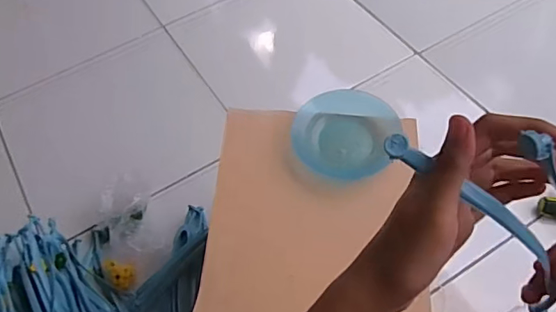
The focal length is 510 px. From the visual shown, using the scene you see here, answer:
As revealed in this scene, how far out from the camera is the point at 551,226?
81.4 centimetres

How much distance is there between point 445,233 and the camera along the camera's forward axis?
257 mm

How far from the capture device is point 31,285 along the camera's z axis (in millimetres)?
714

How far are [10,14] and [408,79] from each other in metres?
1.104

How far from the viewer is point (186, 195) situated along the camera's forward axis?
0.848 metres

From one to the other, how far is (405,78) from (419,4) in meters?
0.365

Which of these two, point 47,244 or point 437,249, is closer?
point 437,249

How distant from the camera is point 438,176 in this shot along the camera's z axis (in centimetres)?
25.9

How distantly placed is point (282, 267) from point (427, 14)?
947 mm

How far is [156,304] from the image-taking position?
29.57 inches

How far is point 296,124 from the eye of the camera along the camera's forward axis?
61.9cm

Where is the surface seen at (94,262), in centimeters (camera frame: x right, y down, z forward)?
(-29.1, 16.9, 80.0)

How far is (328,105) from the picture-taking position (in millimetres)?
621

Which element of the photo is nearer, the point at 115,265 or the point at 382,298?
the point at 382,298

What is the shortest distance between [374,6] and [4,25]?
1009mm

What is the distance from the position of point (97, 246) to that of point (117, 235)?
0.236 feet

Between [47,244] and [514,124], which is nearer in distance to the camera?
[514,124]

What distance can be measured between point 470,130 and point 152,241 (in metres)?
0.617

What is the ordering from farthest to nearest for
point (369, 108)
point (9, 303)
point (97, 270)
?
point (97, 270) → point (9, 303) → point (369, 108)

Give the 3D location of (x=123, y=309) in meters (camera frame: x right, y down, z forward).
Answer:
(-0.232, 0.231, 0.758)

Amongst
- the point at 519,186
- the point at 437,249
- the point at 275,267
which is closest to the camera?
the point at 437,249

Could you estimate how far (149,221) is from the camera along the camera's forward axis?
2.694 feet

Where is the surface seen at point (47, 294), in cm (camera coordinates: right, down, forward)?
(-32.2, 19.4, 70.5)
